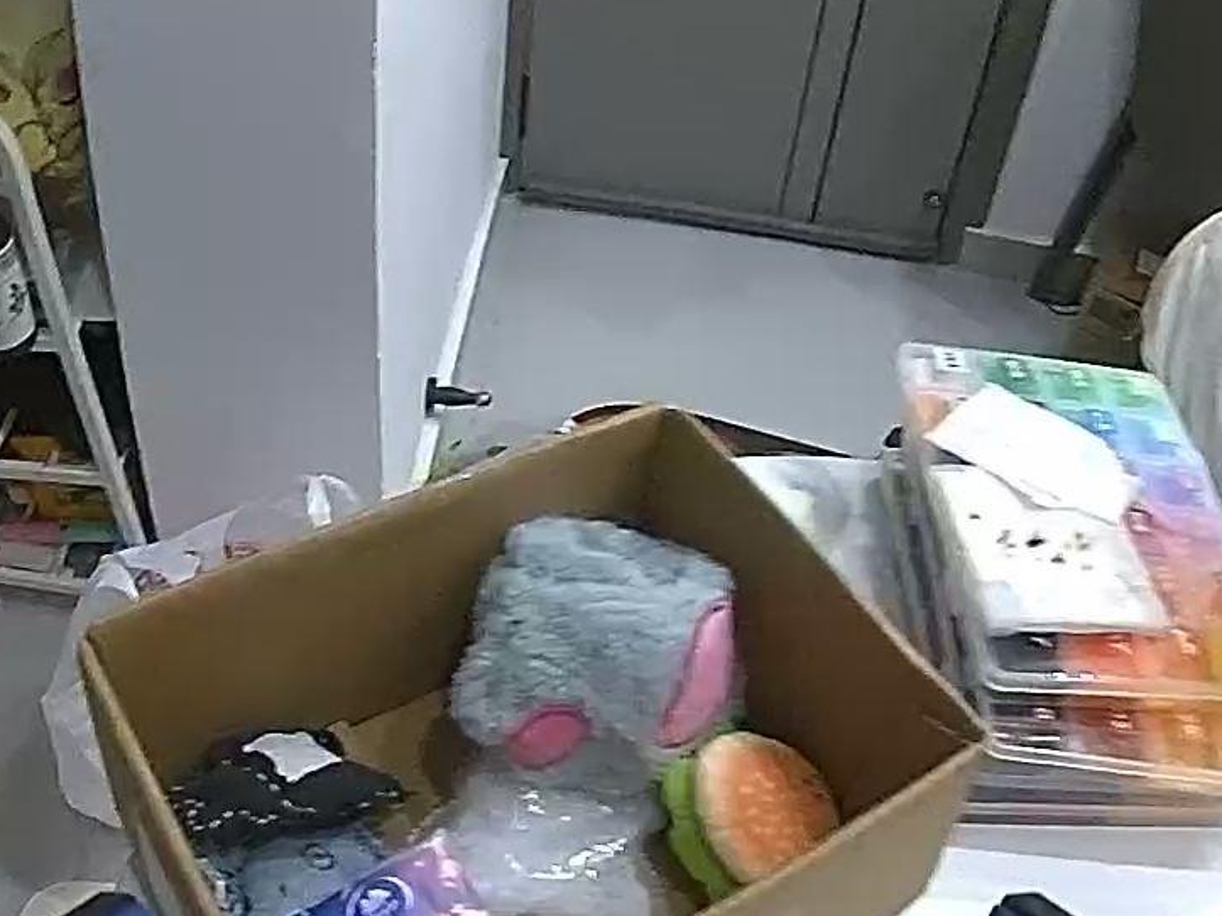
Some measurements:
Question: Keeping the cardboard box at <347, 624> where it is, which way must the fluffy grey toy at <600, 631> be moved to reach it, right or left?
Answer: Left.

Question: Can you tell me if the fluffy grey toy is narrow enough for a gripper that opens to 0.04 meters?
Answer: No.

